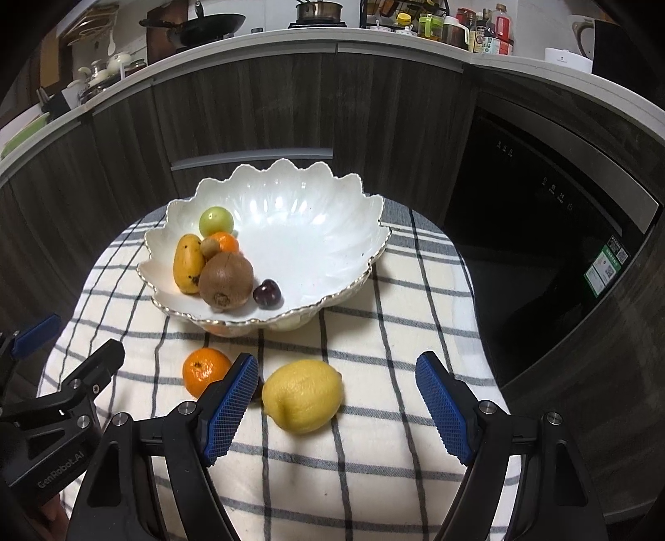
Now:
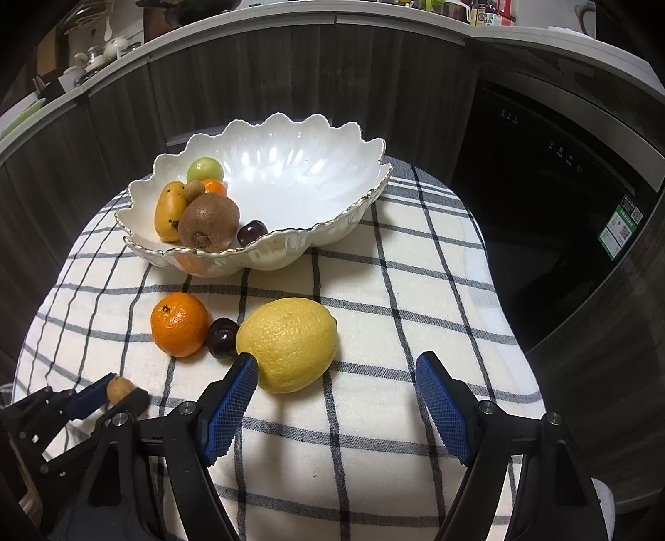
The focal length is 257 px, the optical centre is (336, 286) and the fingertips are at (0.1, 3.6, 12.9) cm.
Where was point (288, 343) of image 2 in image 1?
[306, 400]
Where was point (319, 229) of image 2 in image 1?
[327, 301]
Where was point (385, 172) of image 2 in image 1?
[384, 235]
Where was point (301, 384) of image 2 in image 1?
[315, 427]
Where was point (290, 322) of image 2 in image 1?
[307, 384]
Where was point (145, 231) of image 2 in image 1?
[165, 283]
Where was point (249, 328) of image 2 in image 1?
[274, 388]
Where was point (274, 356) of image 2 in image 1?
[295, 410]
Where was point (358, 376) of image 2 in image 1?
[359, 417]
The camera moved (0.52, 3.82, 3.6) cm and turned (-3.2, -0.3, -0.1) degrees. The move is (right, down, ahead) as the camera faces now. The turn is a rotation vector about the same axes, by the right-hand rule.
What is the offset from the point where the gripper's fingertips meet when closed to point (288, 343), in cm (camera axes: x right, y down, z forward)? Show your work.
Match in image 1: (306, 400)
Lens distortion: too large to triangulate
Depth by eye ≈ 12.7 cm
Right of the camera = (x - centre x) × depth / focal length = (288 - 336) × 12.7 / 257 = -2.4 cm
Down from the camera = (y - centre y) × depth / focal length = (343 - 286) × 12.7 / 257 = 2.8 cm
From the fingertips = (right, down, depth) - fingertips = (-2.4, 2.8, 12.7) - (0.1, 3.6, 12.9) = (-2.5, -0.8, -0.2) cm
Would closing now pinch that exact spot? maybe
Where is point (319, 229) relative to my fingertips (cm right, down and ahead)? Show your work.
Match in image 1: (327, 301)
Lens distortion: small
Without the rotation = (327, 301) rotated by (3.2, 0.3, 0.1) degrees = (328, 287)
Shift in y = 287 - 229 = 58 px
Pixels from centre = 287 - 286 = 1 px
Depth = (focal length × move down - pixels from centre × move ahead) / shift = (257 × 3.82 - 1 × 3.6) / 58 = (981.74 - 3.6) / 58 = 978.14 / 58 = 16.9 cm
Right of the camera = (x - centre x) × depth / focal length = (319 - 336) × 16.9 / 257 = -1.1 cm
Down from the camera = (y - centre y) × depth / focal length = (229 - 286) × 16.9 / 257 = -3.7 cm
From the fingertips = (right, down, depth) - fingertips = (-1.1, -3.7, 16.9) - (0.1, 3.6, 12.9) = (-1.2, -7.3, 4.0) cm
Would closing now pinch that exact spot? no
